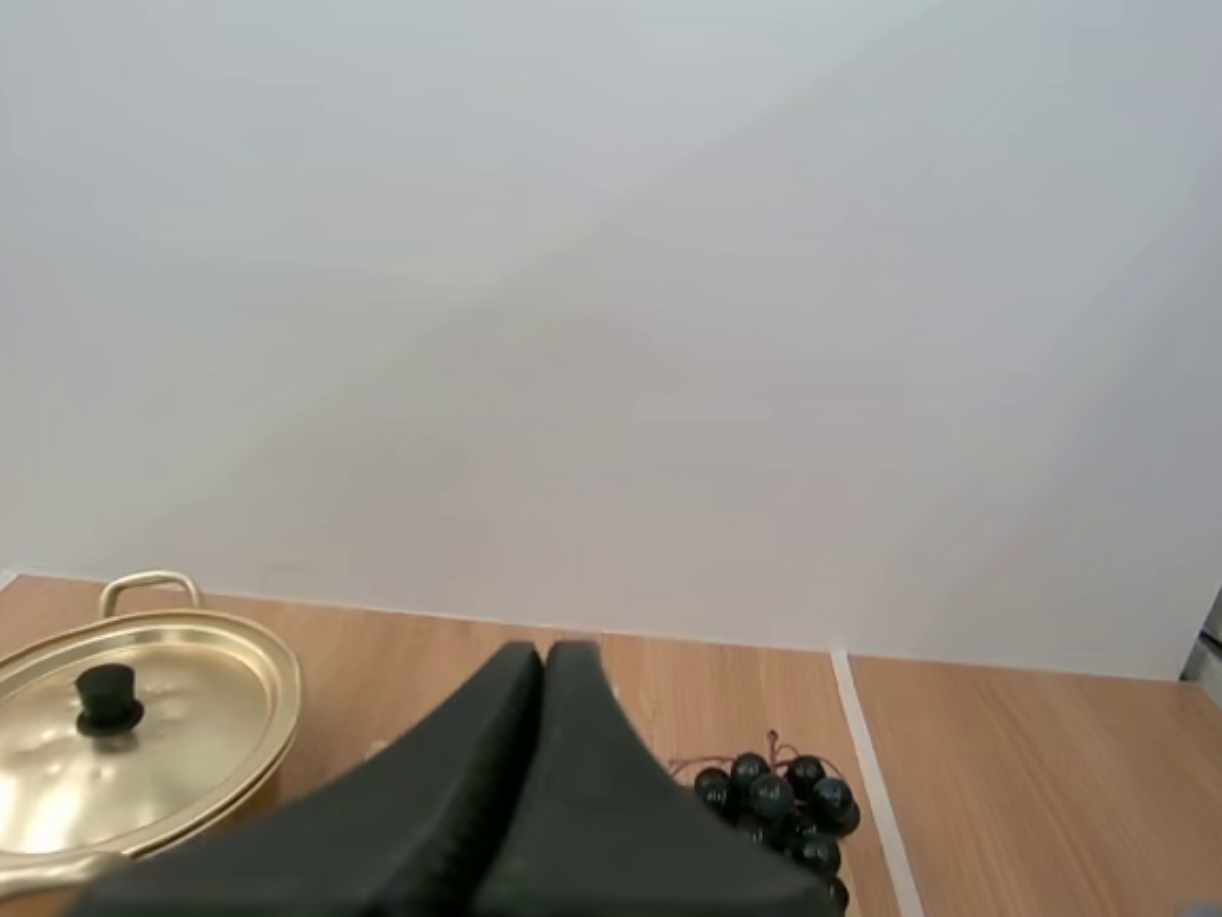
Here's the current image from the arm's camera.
[request] So how far away from us is the black knob seen at (111, 710) in this picture?
A. 8cm
B. 38cm
C. 4cm
D. 18cm
[reply] B
